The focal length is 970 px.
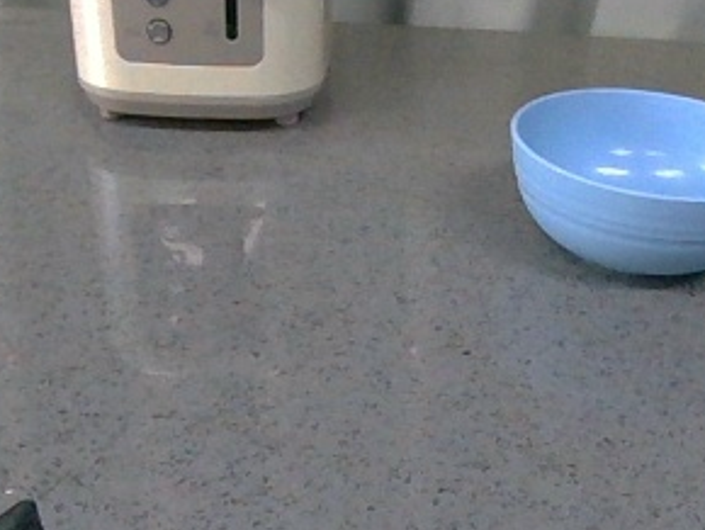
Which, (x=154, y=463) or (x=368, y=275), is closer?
(x=154, y=463)

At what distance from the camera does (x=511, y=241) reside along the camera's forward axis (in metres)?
0.48

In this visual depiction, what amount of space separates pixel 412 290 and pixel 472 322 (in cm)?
3.6

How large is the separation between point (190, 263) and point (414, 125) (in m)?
0.23

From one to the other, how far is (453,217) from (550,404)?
0.534 ft

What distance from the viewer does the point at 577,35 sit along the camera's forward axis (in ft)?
2.72

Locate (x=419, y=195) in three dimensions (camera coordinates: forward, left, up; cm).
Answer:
(52.5, -3.6, 3.6)

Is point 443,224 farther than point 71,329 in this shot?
Yes

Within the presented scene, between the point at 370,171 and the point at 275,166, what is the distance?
5.4 cm

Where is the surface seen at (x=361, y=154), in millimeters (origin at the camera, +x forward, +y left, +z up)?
(576, -5, 64)

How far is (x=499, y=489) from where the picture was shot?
0.32m

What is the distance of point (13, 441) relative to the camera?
33.3cm

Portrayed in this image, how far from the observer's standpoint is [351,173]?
55.0 centimetres

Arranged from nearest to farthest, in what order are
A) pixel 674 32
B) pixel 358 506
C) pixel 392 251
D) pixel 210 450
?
pixel 358 506 → pixel 210 450 → pixel 392 251 → pixel 674 32

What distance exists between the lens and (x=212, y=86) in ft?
1.87

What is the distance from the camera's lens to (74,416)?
34.7 centimetres

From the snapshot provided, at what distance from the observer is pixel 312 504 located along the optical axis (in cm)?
31.0
